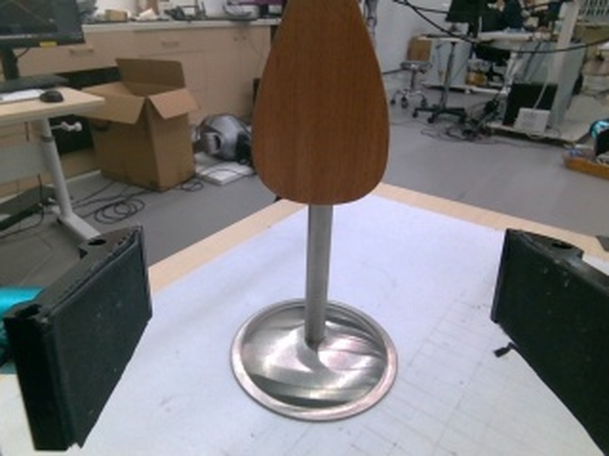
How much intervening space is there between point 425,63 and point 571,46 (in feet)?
7.374

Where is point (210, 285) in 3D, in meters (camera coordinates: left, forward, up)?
(0.107, 0.462, -0.066)

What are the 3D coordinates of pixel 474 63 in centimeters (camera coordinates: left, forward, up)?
(-221.1, 549.8, 214.6)

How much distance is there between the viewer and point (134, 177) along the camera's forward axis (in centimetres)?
240.6

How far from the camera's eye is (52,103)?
1365 millimetres

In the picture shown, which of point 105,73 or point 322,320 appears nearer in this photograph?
point 322,320

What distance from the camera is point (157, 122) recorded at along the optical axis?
2.171m

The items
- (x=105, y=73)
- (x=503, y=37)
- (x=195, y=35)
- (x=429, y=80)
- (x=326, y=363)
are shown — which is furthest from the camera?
(x=429, y=80)

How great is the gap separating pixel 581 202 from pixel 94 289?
271.1cm

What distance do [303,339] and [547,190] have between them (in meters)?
2.506

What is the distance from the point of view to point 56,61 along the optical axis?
7.381ft

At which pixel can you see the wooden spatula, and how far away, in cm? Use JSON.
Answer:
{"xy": [320, 101], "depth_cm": 21.8}

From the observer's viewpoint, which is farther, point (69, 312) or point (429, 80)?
point (429, 80)

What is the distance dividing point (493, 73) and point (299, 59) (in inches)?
240.91

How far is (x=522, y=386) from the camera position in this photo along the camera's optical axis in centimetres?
35.2

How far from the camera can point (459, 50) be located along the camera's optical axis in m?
5.105

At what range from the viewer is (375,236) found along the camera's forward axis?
579 millimetres

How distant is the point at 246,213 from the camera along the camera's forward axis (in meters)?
2.092
